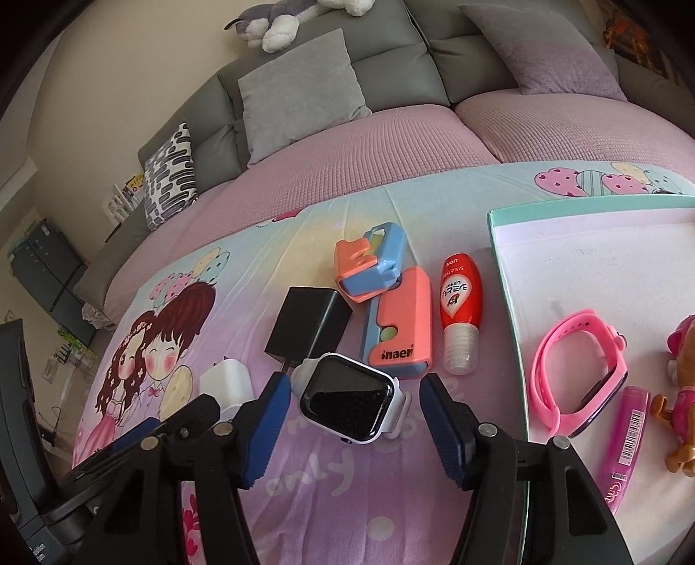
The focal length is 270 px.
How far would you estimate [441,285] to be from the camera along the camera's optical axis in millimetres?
160

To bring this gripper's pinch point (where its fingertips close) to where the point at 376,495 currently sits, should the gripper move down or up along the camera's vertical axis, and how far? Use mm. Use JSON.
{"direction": "down", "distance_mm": 58}

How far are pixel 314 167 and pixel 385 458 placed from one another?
46.7 centimetres

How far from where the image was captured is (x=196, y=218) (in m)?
0.613

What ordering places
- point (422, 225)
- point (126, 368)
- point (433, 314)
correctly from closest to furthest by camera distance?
point (433, 314) → point (422, 225) → point (126, 368)

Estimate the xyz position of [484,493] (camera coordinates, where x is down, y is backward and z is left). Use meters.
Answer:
(0.044, -0.046, -0.031)

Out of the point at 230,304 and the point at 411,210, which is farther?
the point at 230,304

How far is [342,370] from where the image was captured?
117mm

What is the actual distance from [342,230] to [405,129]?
0.321 metres

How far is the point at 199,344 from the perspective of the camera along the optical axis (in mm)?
239

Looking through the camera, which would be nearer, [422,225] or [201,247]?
[422,225]

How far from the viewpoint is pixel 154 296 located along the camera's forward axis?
14.89 inches

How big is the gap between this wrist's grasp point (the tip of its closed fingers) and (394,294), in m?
0.061

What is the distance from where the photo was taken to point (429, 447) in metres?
0.116

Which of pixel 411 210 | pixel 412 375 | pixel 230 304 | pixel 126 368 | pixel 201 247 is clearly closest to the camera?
pixel 412 375

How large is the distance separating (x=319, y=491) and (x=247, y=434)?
82 millimetres

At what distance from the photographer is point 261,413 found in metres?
0.082

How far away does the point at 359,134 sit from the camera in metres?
0.475

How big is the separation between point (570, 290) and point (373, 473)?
0.507 ft

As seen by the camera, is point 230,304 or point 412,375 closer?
point 412,375

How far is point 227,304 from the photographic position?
10.21 inches

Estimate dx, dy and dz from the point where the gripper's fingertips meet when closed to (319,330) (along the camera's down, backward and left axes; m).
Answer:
(-0.022, -0.030, 0.021)

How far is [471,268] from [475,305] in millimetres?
27

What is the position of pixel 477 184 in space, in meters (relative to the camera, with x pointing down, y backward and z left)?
(-0.121, -0.223, -0.123)

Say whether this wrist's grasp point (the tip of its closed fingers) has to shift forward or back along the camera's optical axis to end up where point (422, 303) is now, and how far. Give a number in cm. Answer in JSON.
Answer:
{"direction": "forward", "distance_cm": 2.2}

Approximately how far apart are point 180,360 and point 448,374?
0.853ft

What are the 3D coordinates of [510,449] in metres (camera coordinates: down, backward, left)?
(0.042, -0.060, -0.046)
